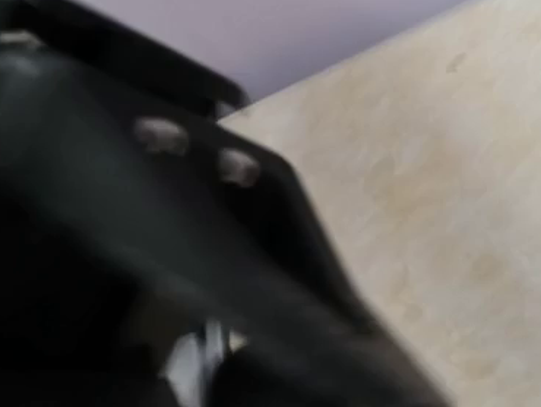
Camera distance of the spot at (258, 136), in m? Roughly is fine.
Close to 0.67 m.
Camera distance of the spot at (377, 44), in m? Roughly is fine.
Close to 0.75 m.
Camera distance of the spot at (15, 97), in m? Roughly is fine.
Close to 0.12 m.
